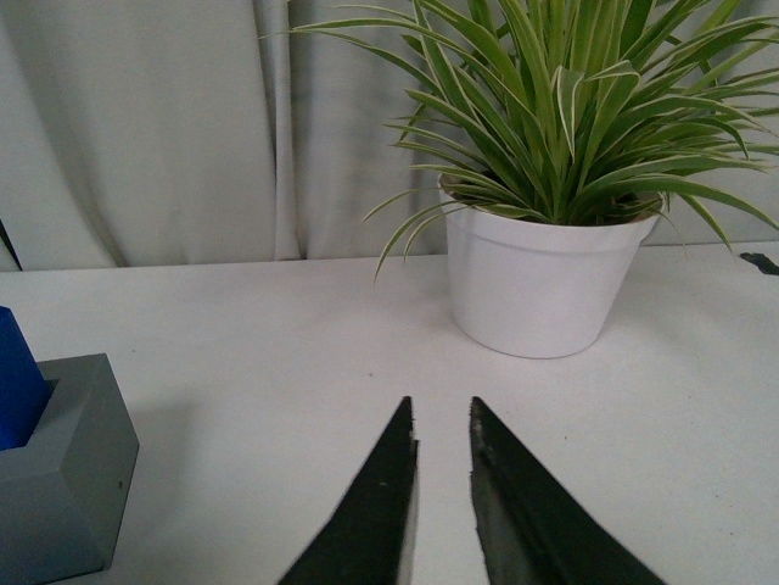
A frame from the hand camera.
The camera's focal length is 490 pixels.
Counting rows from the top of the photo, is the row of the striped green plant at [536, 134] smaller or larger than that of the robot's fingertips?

smaller

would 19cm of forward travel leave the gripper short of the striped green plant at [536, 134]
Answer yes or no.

yes

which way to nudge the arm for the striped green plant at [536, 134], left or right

right

